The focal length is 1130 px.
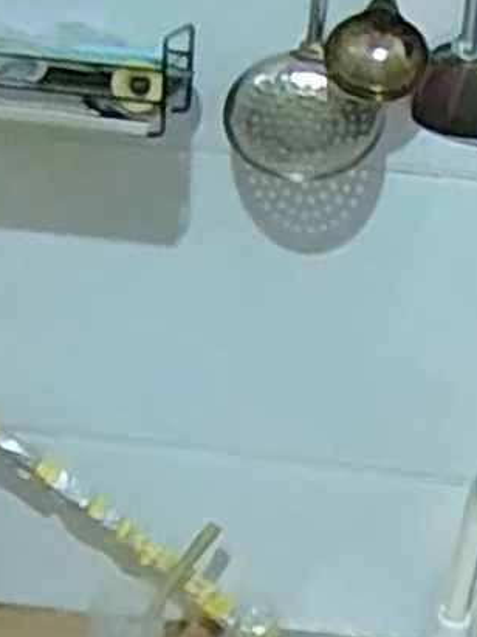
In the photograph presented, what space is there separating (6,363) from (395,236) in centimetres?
37.0

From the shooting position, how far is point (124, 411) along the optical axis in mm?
1073

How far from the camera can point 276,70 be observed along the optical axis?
0.925 meters

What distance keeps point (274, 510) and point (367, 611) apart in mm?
133

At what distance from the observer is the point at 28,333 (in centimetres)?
103.2

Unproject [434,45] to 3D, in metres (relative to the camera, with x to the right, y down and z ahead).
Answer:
(0.159, -0.222, 0.900)

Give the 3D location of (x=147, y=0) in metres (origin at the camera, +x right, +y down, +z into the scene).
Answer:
(-0.076, -0.267, 0.936)

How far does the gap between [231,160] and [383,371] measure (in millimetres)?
255

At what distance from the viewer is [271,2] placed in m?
0.932

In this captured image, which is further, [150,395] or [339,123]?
[150,395]

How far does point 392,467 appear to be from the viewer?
43.18 inches

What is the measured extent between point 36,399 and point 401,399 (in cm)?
34.3

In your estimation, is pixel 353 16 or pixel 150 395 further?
pixel 150 395

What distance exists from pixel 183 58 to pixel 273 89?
0.276 ft

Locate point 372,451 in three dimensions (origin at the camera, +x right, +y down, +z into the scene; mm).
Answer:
(130, 128, 1097)

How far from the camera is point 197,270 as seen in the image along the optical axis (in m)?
1.033

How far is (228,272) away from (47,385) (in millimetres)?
197

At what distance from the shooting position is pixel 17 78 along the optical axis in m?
0.891

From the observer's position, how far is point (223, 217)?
3.336 ft

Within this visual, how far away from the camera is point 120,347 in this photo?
1047 millimetres
